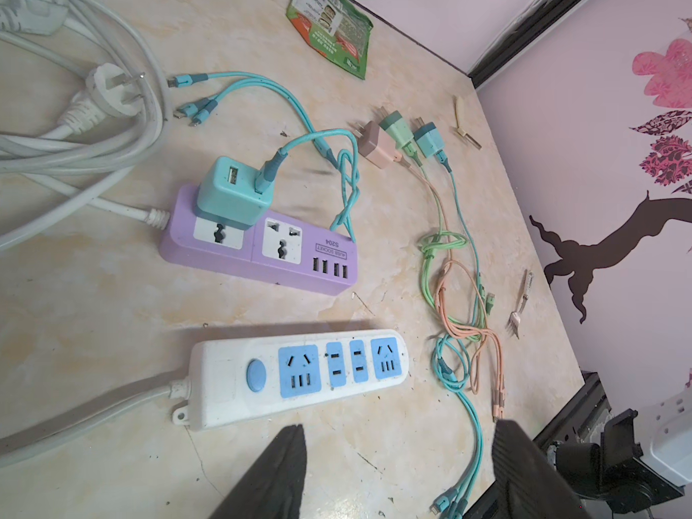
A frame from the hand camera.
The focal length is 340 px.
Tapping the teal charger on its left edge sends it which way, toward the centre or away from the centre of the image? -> toward the centre
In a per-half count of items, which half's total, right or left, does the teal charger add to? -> left
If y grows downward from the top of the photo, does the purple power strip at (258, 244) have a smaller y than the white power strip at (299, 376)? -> yes
